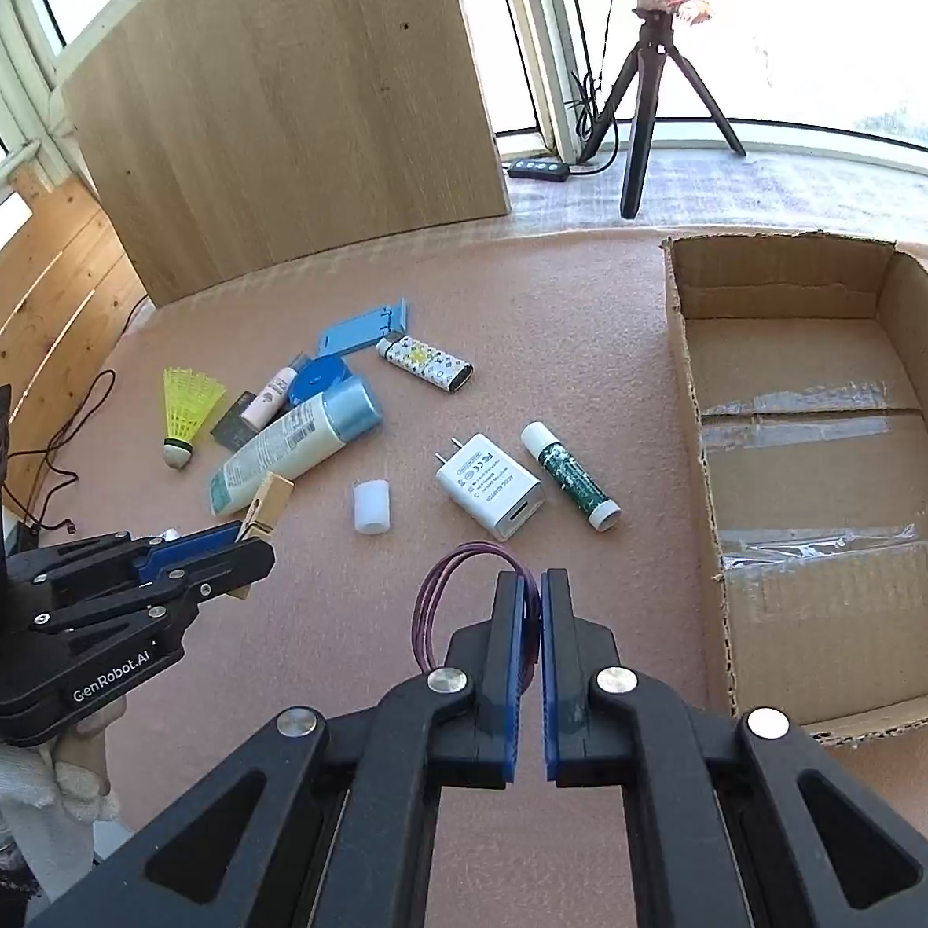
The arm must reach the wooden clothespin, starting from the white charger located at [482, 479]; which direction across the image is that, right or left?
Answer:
Left.
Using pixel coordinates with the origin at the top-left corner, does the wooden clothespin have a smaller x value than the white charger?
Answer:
Yes.
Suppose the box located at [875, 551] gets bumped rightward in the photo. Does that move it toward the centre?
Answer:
No.
